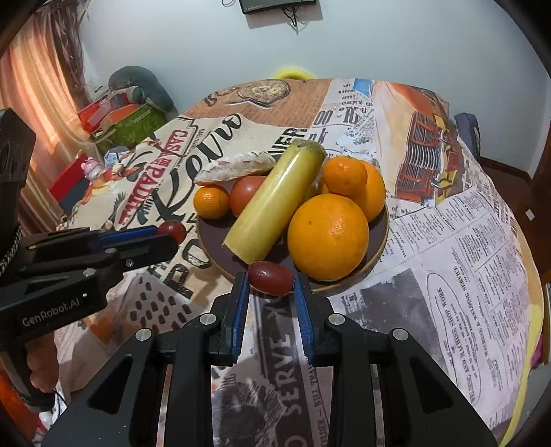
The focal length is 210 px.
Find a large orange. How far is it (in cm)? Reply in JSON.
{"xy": [328, 235], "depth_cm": 13.2}
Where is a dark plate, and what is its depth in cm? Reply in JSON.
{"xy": [211, 231], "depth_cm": 20.3}
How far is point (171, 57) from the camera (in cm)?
97.9
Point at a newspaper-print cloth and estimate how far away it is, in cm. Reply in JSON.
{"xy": [448, 278], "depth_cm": 13.5}
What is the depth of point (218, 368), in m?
0.131
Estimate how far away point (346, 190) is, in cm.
14.4
